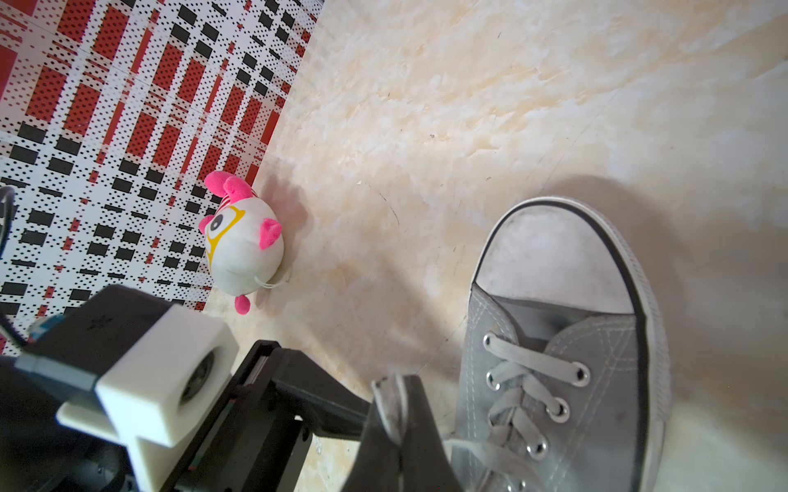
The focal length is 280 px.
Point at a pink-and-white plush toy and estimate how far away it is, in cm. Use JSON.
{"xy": [244, 244], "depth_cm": 33.4}
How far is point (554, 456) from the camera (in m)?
0.116
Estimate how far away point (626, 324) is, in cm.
11.4
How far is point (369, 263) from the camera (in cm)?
27.2
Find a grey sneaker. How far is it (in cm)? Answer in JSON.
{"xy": [564, 402], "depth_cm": 11.7}
